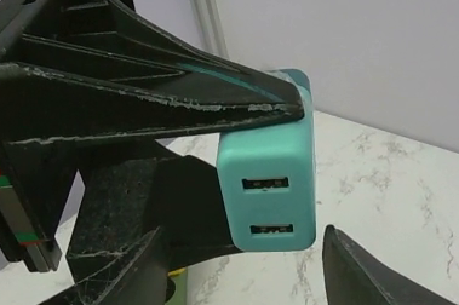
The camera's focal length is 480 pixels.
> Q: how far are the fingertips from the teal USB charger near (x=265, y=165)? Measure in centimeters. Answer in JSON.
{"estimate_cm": 4}
